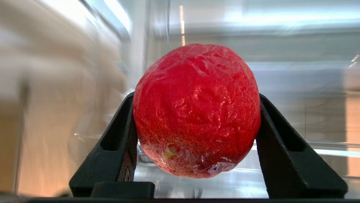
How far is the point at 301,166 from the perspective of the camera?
0.226 ft

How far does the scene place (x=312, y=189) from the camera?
0.061 meters

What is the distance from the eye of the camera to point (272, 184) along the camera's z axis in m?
0.084

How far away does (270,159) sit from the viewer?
0.284ft
